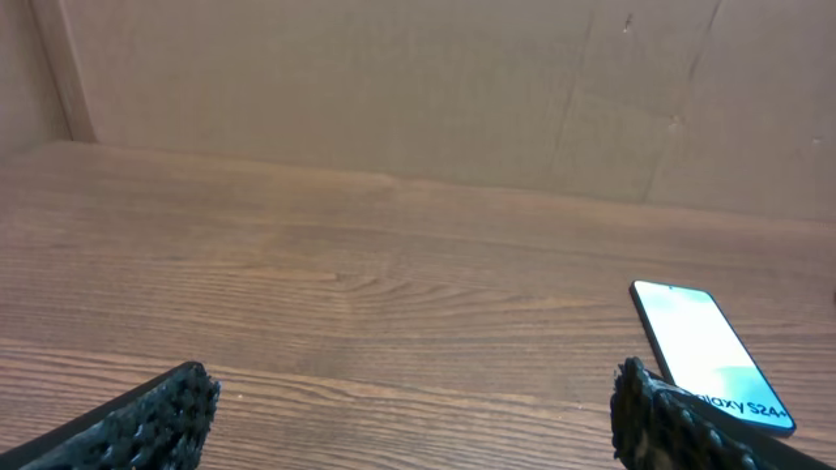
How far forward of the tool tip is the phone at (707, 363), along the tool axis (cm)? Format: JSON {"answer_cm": 18}
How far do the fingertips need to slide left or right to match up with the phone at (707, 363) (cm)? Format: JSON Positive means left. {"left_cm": -23}
